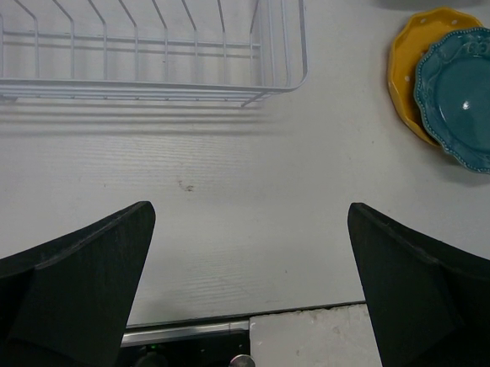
> Tell me the distance from the viewpoint to the teal scalloped plate at pixel [475, 84]. I need it in centimetres. Number only.
43
> the dish rack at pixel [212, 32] less than 17 centimeters from the end effector fingertips
No
> Is 20 centimeters more than the distance from the fingertips to the orange-yellow dotted plate at pixel [427, 28]?
No
> Which way is the teal scalloped plate at pixel [475, 84], left or right of the gripper jaws?
right
